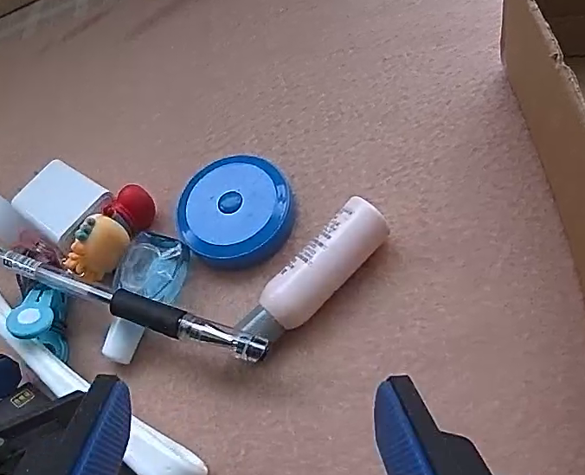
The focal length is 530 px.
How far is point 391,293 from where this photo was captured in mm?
200

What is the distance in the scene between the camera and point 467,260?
19.9 cm

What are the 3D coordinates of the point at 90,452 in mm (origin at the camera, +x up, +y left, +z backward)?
(-38, 35, -84)

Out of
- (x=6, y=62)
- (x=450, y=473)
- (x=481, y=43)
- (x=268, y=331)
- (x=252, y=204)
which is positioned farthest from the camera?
(x=6, y=62)

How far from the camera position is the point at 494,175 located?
0.212 meters

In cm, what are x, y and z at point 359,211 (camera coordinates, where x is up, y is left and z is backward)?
(1.0, -2.5, -19.6)

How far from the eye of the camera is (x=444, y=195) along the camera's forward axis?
8.38 inches

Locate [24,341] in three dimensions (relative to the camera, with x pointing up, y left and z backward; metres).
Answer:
(-0.043, 0.110, -0.197)

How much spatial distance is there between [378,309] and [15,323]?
0.147 meters

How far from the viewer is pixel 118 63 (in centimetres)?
29.9

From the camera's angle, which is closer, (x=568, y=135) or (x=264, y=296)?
(x=568, y=135)

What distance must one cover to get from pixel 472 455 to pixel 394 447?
0.063 feet

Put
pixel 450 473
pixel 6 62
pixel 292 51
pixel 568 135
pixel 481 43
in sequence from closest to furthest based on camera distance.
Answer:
pixel 450 473, pixel 568 135, pixel 481 43, pixel 292 51, pixel 6 62

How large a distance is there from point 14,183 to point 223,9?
0.161 meters

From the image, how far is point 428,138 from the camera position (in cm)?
22.6

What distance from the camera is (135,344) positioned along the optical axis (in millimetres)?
209

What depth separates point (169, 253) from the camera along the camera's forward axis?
21.8cm

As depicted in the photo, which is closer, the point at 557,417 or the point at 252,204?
the point at 557,417

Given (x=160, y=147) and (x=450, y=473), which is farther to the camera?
(x=160, y=147)

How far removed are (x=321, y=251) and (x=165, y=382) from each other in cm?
8.1

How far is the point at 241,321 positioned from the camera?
194 mm

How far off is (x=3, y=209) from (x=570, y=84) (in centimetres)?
24.7

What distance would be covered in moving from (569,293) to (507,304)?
0.026 meters
